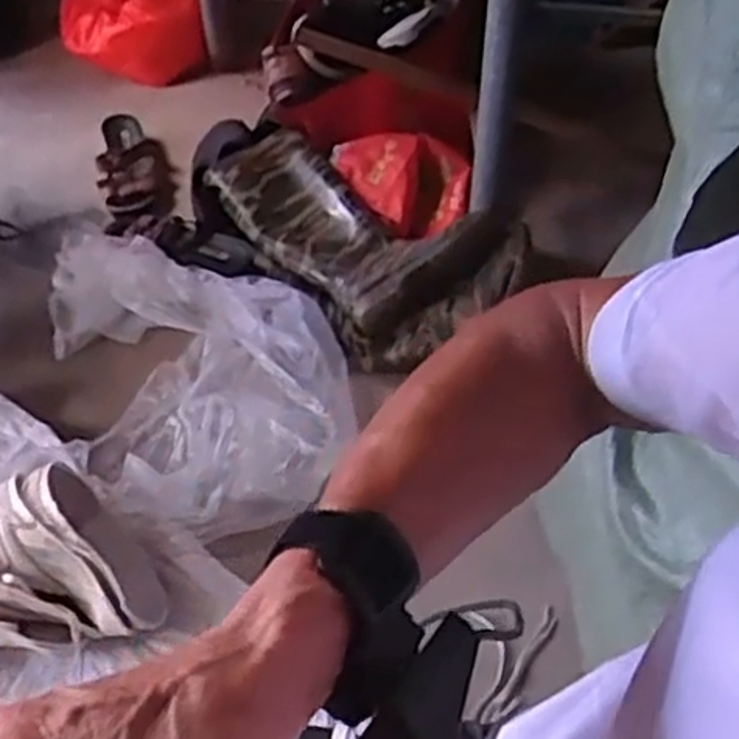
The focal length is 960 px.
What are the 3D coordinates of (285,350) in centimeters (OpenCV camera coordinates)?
(-10.9, -2.4, 123.3)

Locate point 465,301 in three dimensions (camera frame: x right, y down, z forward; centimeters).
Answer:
(13.3, -9.4, 133.7)

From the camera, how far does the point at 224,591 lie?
1110 mm

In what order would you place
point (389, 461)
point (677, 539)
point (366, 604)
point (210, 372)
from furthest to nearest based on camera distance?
point (210, 372), point (677, 539), point (389, 461), point (366, 604)

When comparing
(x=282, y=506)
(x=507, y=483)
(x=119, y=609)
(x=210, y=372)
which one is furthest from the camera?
(x=210, y=372)

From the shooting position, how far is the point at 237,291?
134.6 centimetres

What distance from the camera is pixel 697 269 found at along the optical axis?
1.227ft

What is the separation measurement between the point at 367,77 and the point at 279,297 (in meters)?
0.392

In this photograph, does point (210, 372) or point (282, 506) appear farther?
point (210, 372)

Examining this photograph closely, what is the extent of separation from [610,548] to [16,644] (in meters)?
0.615

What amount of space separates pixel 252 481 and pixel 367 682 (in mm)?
806

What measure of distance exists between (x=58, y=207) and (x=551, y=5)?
2.886 feet

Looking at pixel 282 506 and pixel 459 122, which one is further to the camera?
pixel 459 122

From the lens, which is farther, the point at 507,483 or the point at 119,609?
the point at 119,609

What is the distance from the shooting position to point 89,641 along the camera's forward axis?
102.6 cm

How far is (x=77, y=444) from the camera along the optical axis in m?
1.194

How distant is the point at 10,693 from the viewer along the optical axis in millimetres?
1034

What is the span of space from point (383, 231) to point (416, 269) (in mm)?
128

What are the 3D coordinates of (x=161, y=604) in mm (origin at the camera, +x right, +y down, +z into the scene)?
(-244, 274, 1107)

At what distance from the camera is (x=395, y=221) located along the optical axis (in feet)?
4.696

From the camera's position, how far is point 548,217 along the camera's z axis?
1473 millimetres

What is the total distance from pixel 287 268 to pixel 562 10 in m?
0.660

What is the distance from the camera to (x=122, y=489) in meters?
1.144
